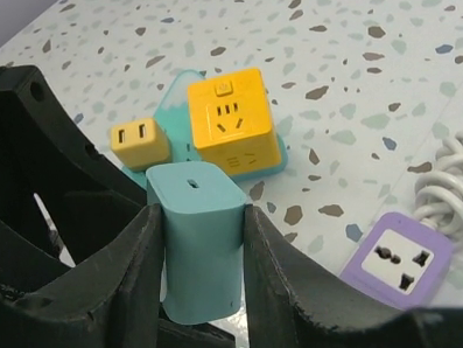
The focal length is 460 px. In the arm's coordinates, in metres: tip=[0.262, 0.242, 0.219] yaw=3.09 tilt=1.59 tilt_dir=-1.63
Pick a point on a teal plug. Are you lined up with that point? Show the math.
Teal plug: pixel (203, 202)
Where the gripper would land, going straight down: (202, 217)
Error right in the picture ≈ 0.003 m
Error up in the picture ≈ -0.001 m
Picture right, in the arm's axes = (cos(yaw), sin(yaw)) = (cos(3.09), sin(3.09)) = (-0.999, 0.052)
Picture up, in the arm's axes = (-sin(yaw), cos(yaw)) = (-0.052, -0.999)
Move = error right * picture right + error up * picture up = 0.003 * (-0.999, 0.052) + (-0.001) * (-0.052, -0.999) = (-0.003, 0.001) m
New position = tip + move = (0.262, 0.242) + (-0.003, 0.001) = (0.259, 0.243) m
Distance to move = sqrt((-0.003)^2 + 0.001^2) = 0.003 m
Lined up (within 0.02 m)? 0.003 < 0.02, so yes
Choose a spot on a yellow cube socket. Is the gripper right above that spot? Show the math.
Yellow cube socket: pixel (234, 137)
Where the gripper would land, going straight down: (202, 217)
Error right in the picture ≈ -0.012 m (as if seen from straight overhead; perspective puts the point's pixel right of the landing spot)
Error up in the picture ≈ 0.145 m
Picture right, in the arm's axes = (cos(yaw), sin(yaw)) = (cos(3.09), sin(3.09)) = (-0.999, 0.052)
Picture up, in the arm's axes = (-sin(yaw), cos(yaw)) = (-0.052, -0.999)
Move = error right * picture right + error up * picture up = -0.012 * (-0.999, 0.052) + 0.145 * (-0.052, -0.999) = (0.004, -0.145) m
New position = tip + move = (0.262, 0.242) + (0.004, -0.145) = (0.266, 0.097) m
Distance to move = sqrt(0.004^2 + (-0.145)^2) = 0.145 m
Lined up (within 0.02 m)? 0.145 >= 0.02, so no
